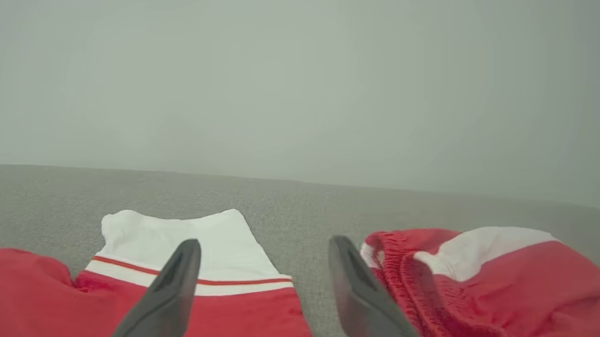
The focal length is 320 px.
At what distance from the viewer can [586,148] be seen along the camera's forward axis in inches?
20.02

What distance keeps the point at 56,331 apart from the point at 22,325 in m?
0.029

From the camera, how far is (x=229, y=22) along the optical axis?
531 millimetres

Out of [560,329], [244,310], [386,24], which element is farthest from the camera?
[386,24]

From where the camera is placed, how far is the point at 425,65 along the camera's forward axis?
1.669ft

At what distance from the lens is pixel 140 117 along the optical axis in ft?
2.021

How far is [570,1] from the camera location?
18.00 inches

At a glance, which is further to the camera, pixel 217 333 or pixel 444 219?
pixel 444 219

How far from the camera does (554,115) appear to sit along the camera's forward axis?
1.644ft

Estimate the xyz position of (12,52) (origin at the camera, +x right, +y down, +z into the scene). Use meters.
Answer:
(-0.577, -0.238, 0.609)

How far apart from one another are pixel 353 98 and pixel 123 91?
0.423 m

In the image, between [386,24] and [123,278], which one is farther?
[386,24]

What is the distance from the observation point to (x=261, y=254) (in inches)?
10.68

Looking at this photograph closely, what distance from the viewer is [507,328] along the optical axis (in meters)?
0.171

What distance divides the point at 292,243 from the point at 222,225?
75 millimetres

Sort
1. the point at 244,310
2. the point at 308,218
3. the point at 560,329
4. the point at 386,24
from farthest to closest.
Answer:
the point at 386,24
the point at 308,218
the point at 244,310
the point at 560,329

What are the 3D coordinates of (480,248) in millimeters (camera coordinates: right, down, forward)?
(113, 51, 212)

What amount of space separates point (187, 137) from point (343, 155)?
0.295m

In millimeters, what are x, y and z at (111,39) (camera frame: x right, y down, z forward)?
(-333, -229, 569)

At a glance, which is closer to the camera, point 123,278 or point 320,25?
point 123,278

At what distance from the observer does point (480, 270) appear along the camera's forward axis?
0.673 ft

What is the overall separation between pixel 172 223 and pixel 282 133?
0.312m

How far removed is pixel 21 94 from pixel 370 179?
2.438 feet
